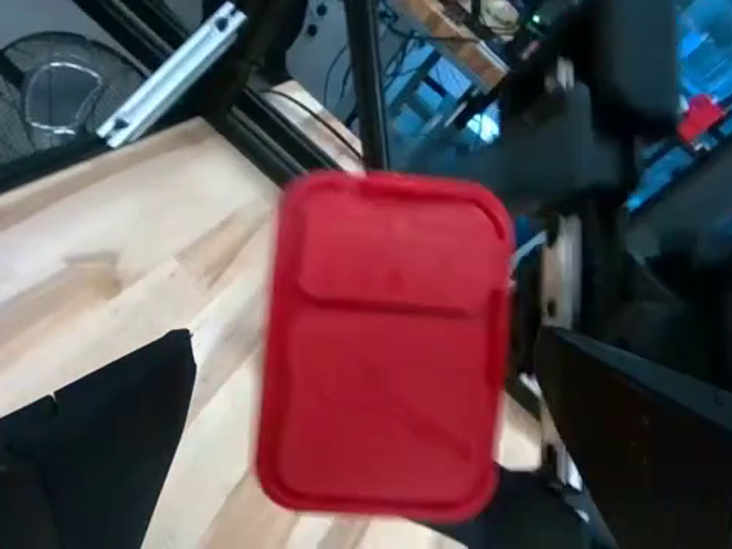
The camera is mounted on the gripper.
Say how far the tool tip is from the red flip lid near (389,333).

Approximately 1.4 centimeters

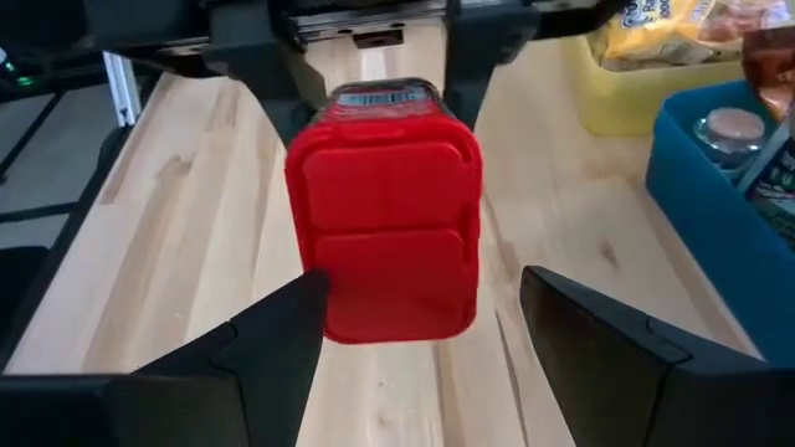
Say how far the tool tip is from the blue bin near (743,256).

Approximately 21.0 centimeters

